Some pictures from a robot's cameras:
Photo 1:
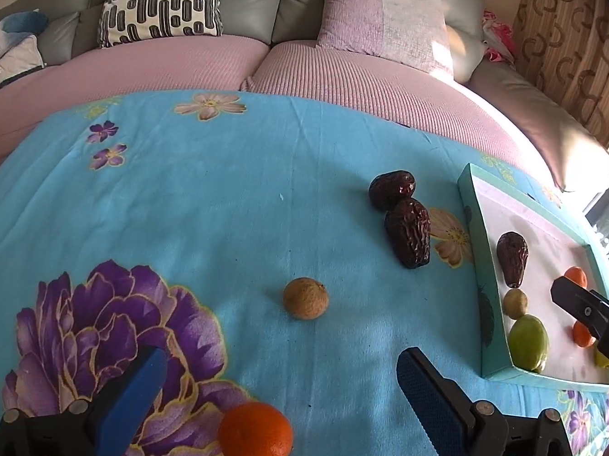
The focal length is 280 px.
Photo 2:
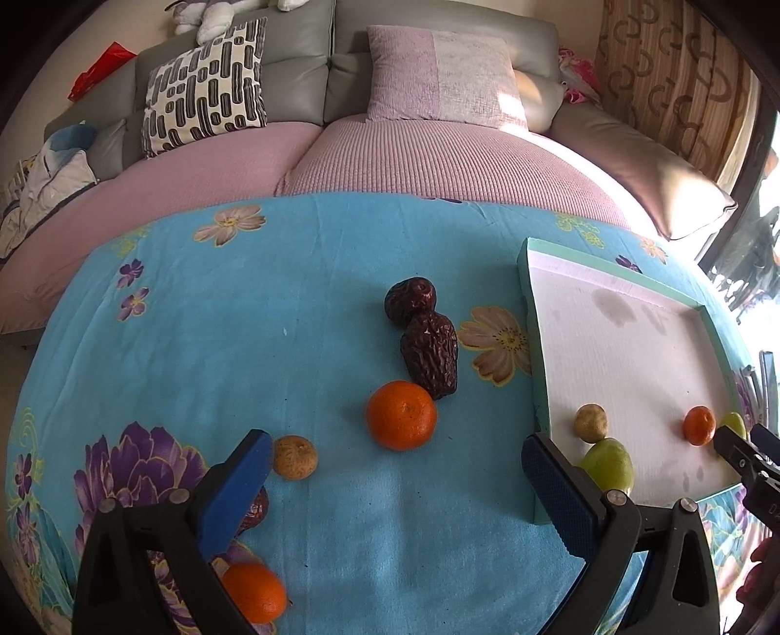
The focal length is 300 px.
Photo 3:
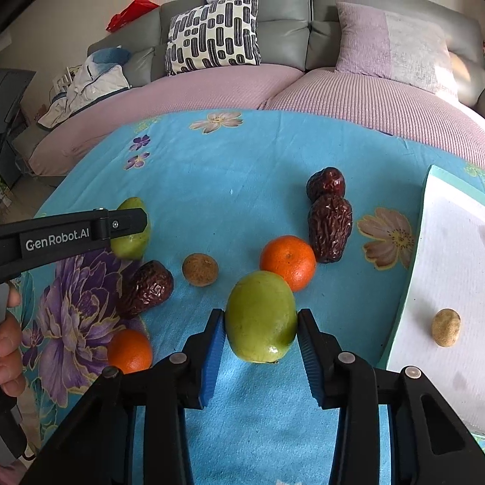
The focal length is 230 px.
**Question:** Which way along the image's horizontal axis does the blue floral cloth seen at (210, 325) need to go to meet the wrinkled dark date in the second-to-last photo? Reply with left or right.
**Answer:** right

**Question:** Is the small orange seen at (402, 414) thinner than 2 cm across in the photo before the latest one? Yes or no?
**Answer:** no

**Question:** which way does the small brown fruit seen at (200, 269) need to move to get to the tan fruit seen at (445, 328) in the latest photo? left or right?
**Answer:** right

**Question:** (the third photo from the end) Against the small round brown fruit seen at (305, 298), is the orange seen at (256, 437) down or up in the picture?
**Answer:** down

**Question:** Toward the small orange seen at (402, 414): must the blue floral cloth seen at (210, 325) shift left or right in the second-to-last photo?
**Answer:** right

